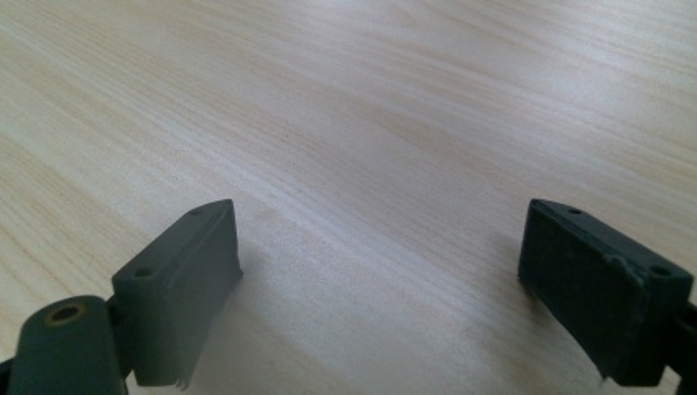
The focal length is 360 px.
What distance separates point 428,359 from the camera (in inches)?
3.62

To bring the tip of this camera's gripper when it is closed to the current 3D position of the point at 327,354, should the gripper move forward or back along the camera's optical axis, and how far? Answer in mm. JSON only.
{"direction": "back", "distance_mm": 20}

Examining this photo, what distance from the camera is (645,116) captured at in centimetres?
13.1

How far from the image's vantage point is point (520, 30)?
6.05 inches

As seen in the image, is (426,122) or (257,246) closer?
(257,246)

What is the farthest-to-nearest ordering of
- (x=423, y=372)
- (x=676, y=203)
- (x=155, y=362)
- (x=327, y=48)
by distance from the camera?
(x=327, y=48) > (x=676, y=203) > (x=423, y=372) > (x=155, y=362)

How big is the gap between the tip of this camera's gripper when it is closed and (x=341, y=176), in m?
0.02

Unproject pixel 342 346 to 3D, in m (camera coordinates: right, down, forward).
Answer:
(-0.001, 0.039, 0.093)

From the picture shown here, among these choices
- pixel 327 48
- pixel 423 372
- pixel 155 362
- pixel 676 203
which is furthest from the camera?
pixel 327 48

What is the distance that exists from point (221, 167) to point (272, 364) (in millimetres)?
65

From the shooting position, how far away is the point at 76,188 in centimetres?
11.6

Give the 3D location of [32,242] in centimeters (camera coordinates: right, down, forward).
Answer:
(-9.6, 1.4, 10.7)

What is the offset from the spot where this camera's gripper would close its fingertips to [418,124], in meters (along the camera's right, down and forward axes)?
(0.017, -0.033, 0.017)

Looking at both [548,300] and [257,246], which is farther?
[257,246]

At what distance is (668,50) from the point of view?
148 millimetres

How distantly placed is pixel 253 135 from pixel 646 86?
152 mm

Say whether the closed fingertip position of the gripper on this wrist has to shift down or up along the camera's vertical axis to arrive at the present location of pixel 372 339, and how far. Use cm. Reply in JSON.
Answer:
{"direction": "down", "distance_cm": 3.1}

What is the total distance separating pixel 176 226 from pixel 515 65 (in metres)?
0.14

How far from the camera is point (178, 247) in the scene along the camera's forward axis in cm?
6.8

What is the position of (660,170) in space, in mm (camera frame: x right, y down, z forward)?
(106, -9, 120)

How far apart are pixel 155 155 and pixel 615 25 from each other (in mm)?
196

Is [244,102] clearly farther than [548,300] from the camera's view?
Yes

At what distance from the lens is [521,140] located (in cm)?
12.6

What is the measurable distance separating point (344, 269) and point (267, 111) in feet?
0.22

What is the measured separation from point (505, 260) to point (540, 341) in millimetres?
23

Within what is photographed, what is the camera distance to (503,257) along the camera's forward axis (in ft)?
0.34

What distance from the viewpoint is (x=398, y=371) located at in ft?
0.30
